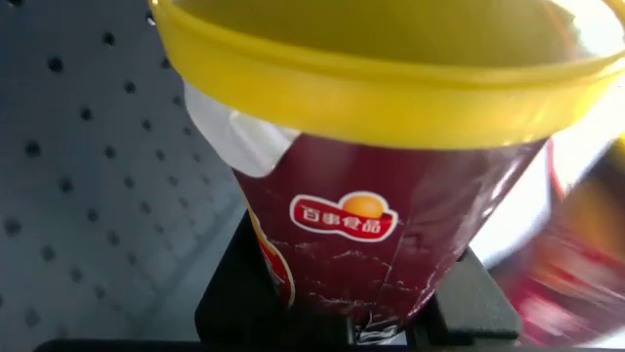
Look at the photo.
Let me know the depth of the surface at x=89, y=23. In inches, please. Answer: 5.4 in
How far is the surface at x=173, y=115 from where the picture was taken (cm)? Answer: 19.7 cm
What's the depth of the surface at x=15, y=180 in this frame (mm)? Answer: 130 mm
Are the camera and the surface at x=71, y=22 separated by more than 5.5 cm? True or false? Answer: True
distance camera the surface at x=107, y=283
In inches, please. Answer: 7.8 in
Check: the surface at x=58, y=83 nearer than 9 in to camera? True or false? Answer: True
